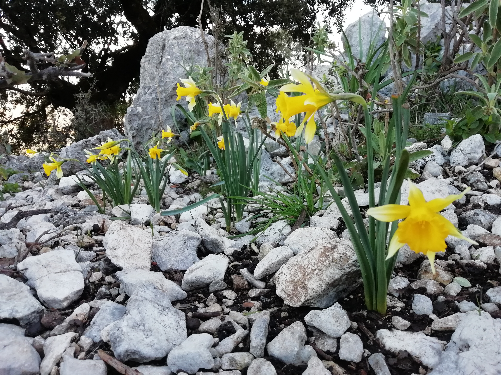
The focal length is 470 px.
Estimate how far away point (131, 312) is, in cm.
35.0
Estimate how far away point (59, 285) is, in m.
0.41
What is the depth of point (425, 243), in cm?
29.7
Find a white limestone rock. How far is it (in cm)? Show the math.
Position in the image: (318, 275)
Edges: (277, 294), (355, 257)
Span in the image = √((355 − 277)² + (294 − 257)²) = 86 px
True span ≈ 7.3 cm
Distance from the camera = focal length × true span ÷ span in the image = 470 × 7.3 ÷ 86 = 39.9 cm
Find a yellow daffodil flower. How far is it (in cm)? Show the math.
Position in the image: (419, 223)
Edges: (367, 213), (476, 243)
Span in the image = √((476 − 367)² + (243 − 213)²) = 113 px
True span ≈ 7.2 cm
Distance from the camera = focal length × true span ÷ span in the image = 470 × 7.2 ÷ 113 = 29.9 cm
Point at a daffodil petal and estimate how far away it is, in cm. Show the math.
Position in the image: (445, 201)
Edges: (428, 208), (470, 188)
Span in the image = √((470 − 428)² + (208 − 188)²) = 47 px
True span ≈ 3.0 cm
Distance from the camera = focal length × true span ÷ span in the image = 470 × 3.0 ÷ 47 = 30.0 cm
